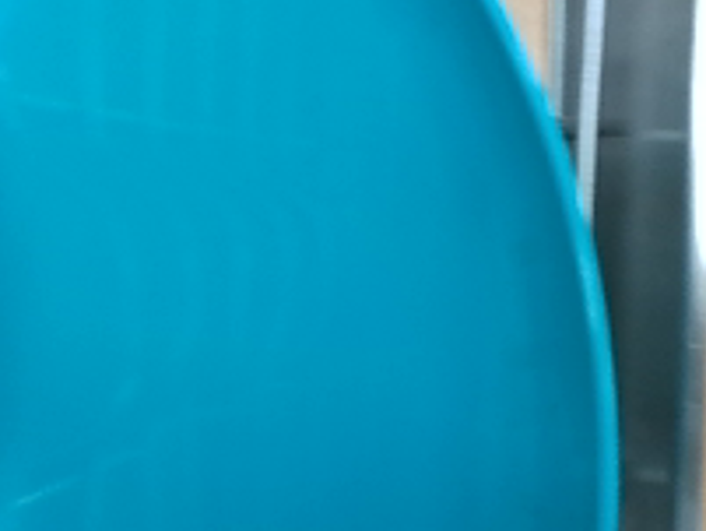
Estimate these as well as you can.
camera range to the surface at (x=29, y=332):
8in
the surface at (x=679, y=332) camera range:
8in
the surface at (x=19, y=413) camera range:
8in
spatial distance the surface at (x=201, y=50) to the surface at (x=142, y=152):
1in
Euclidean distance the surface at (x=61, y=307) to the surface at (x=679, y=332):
5in
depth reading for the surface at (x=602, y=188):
9in
